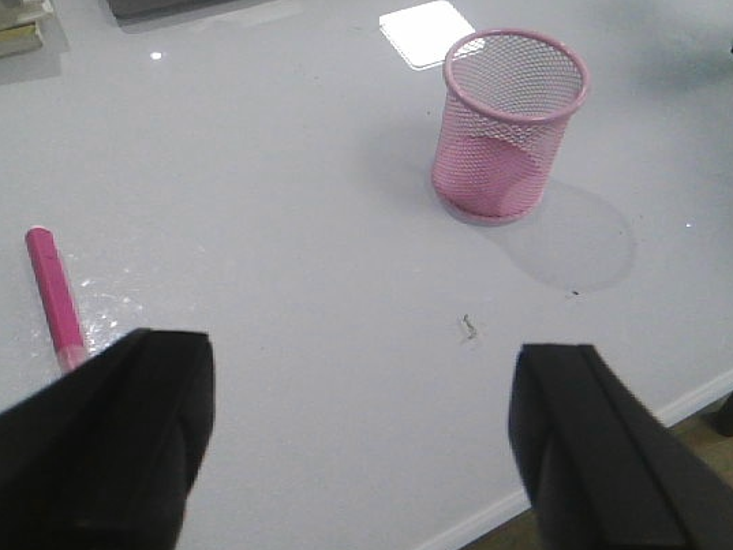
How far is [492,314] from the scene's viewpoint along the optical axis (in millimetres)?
422

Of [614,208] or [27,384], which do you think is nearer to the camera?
[27,384]

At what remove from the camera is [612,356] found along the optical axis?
0.409 m

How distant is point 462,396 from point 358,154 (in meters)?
0.199

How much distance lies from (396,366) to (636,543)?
1.077 ft

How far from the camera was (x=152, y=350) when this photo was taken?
106 millimetres

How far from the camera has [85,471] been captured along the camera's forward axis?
3.19 inches

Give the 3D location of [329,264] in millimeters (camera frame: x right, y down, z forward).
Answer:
(-24, -7, 438)

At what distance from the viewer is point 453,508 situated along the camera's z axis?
0.356 meters

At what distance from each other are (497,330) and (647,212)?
0.508ft

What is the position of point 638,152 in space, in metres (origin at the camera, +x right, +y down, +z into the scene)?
(0.208, -0.094, 0.510)

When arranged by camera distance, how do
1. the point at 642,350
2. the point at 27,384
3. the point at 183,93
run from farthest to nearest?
the point at 183,93 → the point at 642,350 → the point at 27,384

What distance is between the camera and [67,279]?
1.391ft

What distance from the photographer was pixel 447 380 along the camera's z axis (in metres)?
0.396

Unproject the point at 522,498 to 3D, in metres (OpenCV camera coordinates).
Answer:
(0.081, 0.116, 0.360)

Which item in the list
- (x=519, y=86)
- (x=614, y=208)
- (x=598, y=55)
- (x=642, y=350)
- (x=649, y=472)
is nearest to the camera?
(x=649, y=472)

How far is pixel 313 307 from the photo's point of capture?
0.420m

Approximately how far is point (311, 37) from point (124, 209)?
231 millimetres

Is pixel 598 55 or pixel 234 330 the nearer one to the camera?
pixel 234 330

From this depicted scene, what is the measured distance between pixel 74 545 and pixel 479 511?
0.309m

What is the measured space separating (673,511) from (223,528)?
0.306 metres

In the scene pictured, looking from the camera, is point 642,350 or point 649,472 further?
point 642,350

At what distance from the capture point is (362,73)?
0.548m
